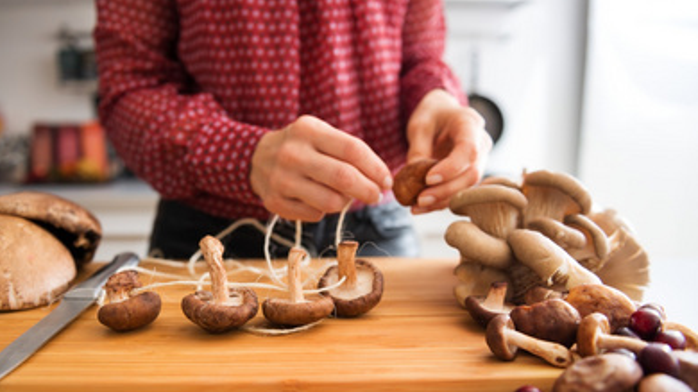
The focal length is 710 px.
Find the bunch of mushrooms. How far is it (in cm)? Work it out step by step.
Pixel: (541, 238)
Opposite edges: (450, 226), (646, 255)
Size in the image = sqrt((646 - 450)^2 + (255 - 226)^2) = 198 px
Physical size ≈ 16.1 cm
Distance from the camera = focal length * physical size / size in the image = 710 * 16.1 / 198 = 57.7 cm
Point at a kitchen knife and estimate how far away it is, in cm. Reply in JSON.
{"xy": [52, 323], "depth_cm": 53.4}
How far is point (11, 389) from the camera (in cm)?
45.3
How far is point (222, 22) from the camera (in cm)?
76.3
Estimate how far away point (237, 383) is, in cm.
44.7
